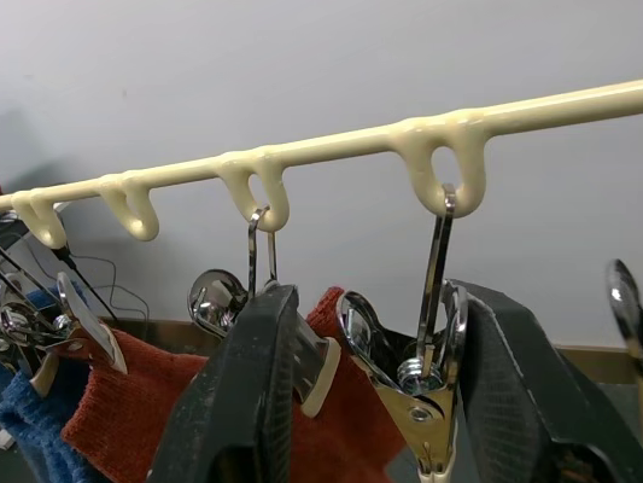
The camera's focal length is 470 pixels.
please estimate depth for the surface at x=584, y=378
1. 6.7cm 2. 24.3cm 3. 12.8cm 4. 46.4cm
1.
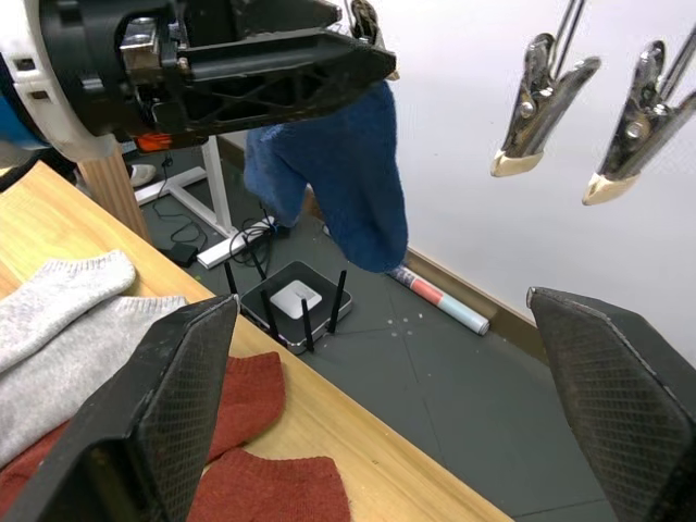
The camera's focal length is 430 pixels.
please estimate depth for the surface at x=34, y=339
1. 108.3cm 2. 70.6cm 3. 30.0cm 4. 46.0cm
3.
